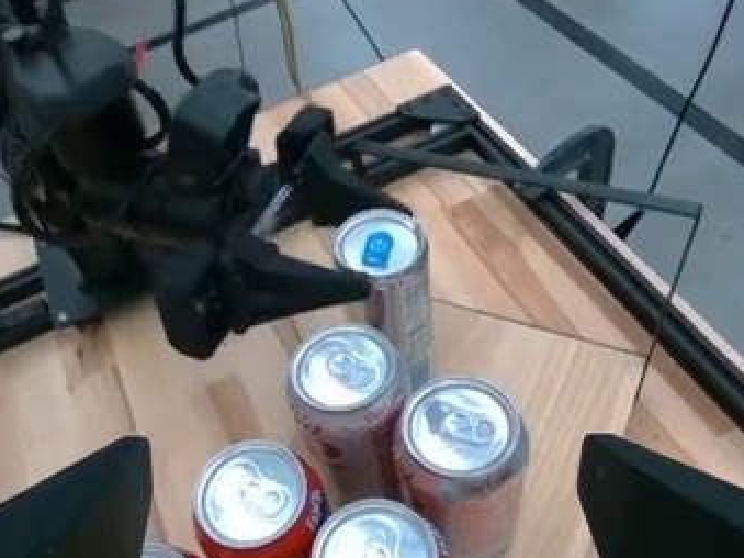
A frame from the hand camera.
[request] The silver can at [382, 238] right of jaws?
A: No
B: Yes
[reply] B
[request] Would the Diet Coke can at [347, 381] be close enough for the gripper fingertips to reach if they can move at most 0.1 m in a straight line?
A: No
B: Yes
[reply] A
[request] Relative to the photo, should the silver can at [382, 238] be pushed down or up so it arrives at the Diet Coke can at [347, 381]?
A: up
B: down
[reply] B
